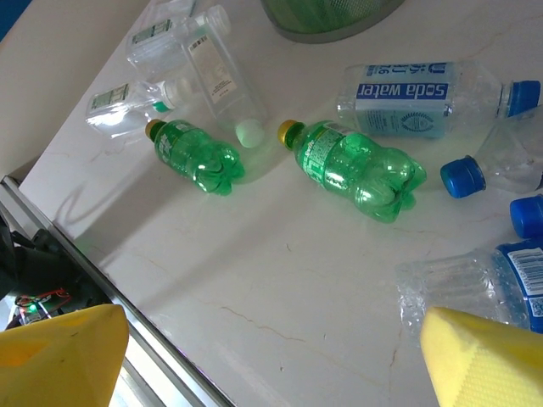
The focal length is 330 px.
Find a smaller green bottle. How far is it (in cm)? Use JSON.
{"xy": [199, 156], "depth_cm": 36.7}
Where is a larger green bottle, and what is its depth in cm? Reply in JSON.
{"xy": [356, 165], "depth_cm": 28.2}
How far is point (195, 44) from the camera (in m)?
0.441
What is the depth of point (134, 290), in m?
0.408
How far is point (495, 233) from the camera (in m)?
0.271
